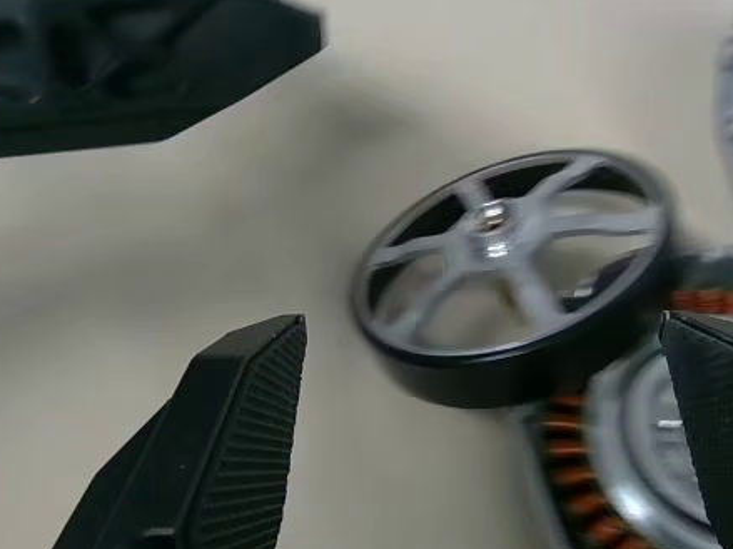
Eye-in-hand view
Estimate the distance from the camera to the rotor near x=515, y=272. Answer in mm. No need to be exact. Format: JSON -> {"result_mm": 148}
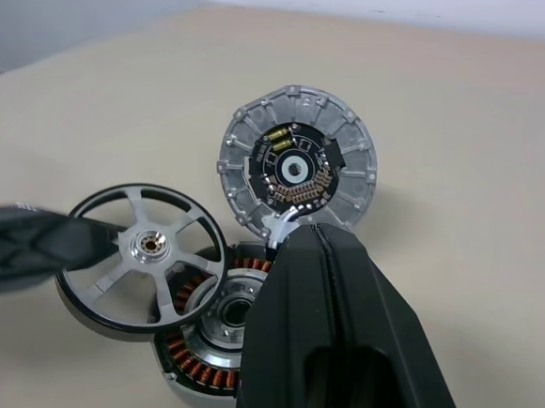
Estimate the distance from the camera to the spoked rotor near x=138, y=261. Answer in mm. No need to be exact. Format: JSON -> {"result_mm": 196}
